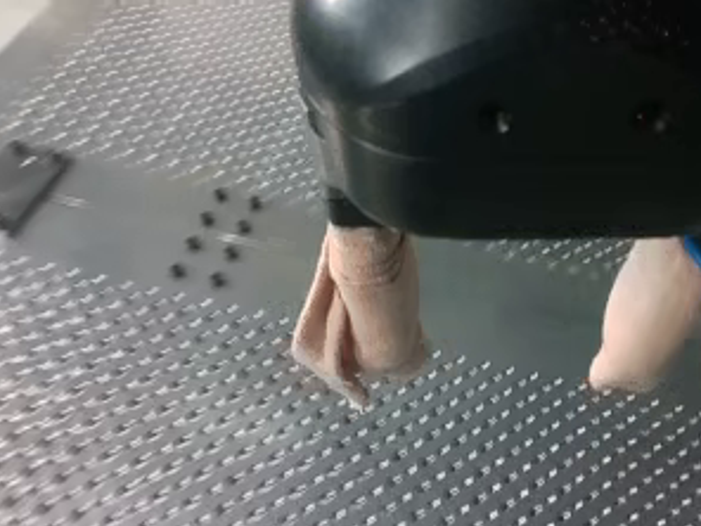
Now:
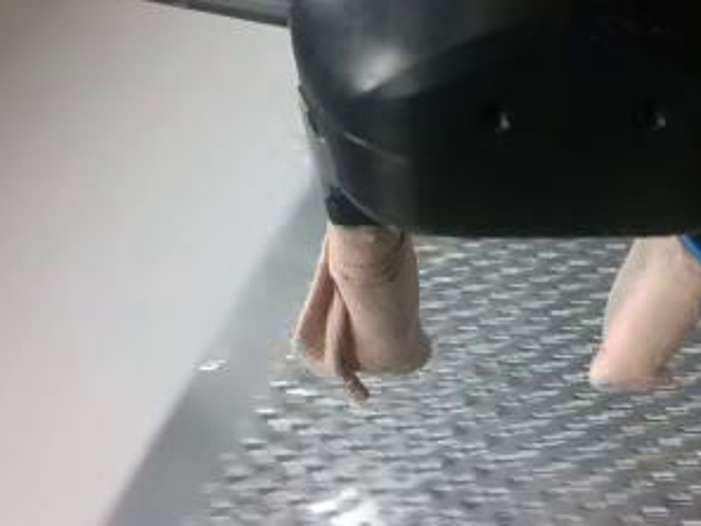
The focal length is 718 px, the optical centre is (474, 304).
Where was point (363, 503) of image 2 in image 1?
out of view
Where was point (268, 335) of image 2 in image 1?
out of view
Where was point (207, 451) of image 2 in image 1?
out of view
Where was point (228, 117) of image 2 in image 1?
out of view
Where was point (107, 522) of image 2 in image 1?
out of view
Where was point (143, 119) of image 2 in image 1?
out of view
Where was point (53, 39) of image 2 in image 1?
out of view
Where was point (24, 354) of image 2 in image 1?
out of view
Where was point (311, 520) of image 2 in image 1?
out of view
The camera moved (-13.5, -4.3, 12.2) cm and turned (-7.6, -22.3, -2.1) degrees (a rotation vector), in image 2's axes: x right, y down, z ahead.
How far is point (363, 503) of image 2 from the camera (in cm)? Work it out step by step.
Same point in image 1: out of view, so can't triangulate
Depth by eye ≈ 39.6 cm
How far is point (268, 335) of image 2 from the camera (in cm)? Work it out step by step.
Same point in image 1: out of view, so can't triangulate
Depth by eye ≈ 46.1 cm
